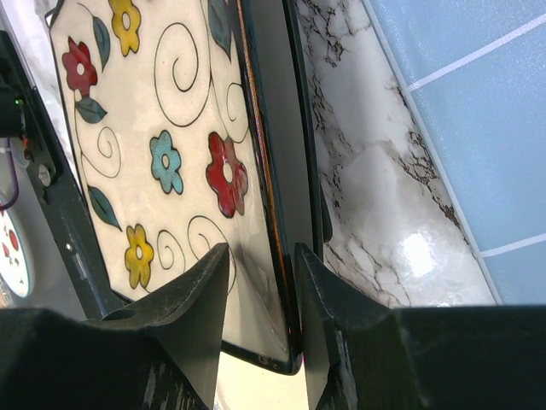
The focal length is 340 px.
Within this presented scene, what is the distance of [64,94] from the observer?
0.254 m

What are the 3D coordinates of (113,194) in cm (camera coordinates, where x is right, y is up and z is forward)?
(-11.6, 0.9, 23.9)

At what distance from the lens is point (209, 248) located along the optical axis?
177mm

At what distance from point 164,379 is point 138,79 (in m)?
0.173

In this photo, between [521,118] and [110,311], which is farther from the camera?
[110,311]

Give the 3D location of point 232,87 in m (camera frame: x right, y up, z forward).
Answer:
(-0.017, 0.048, 0.134)

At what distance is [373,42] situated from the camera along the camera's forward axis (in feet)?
0.545

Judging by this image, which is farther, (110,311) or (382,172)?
(110,311)

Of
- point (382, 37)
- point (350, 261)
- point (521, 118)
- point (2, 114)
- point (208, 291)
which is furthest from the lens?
point (2, 114)

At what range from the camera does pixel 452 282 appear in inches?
6.75

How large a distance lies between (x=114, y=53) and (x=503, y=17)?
0.201m

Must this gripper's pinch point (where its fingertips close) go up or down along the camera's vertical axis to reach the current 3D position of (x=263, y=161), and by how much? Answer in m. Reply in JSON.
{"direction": "up", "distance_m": 0.037}

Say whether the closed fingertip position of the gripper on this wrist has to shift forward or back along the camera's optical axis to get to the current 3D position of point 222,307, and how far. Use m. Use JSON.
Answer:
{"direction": "back", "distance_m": 0.021}

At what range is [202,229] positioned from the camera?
0.178 metres

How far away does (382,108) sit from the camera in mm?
172

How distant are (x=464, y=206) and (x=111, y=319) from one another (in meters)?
0.149

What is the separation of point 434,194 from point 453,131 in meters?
0.032

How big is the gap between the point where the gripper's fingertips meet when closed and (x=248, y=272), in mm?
11

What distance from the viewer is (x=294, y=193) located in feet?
0.458

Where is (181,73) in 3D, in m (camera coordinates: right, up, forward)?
(-0.046, 0.065, 0.163)

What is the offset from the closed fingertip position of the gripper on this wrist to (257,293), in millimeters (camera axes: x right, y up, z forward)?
(-2, -18, -4)

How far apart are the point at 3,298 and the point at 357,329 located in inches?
40.49

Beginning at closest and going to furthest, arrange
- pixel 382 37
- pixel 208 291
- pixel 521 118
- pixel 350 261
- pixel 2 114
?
pixel 208 291 < pixel 521 118 < pixel 382 37 < pixel 350 261 < pixel 2 114

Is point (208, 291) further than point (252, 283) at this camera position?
No

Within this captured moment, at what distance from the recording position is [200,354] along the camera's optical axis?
9.2cm

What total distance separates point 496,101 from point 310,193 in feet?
0.288

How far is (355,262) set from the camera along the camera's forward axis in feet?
0.666
